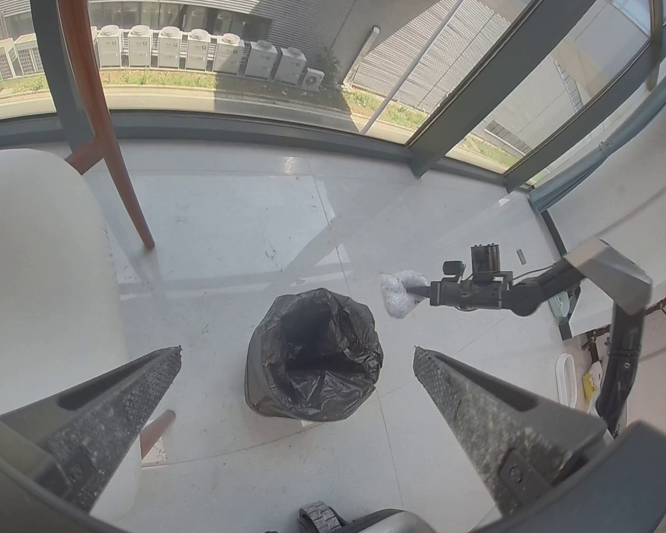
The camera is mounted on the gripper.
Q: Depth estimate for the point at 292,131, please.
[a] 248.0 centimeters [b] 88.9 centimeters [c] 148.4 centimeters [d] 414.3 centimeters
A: b
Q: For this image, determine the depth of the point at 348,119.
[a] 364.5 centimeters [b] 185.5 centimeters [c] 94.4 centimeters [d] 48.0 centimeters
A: c
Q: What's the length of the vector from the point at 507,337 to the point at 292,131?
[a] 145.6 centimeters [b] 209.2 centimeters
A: a
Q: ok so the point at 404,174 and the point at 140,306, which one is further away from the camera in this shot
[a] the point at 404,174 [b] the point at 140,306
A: a
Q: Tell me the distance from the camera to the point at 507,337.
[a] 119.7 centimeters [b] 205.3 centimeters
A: a
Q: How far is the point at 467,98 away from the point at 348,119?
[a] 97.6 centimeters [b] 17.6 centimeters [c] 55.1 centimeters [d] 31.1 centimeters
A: c
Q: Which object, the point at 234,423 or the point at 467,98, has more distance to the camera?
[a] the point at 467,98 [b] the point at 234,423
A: a
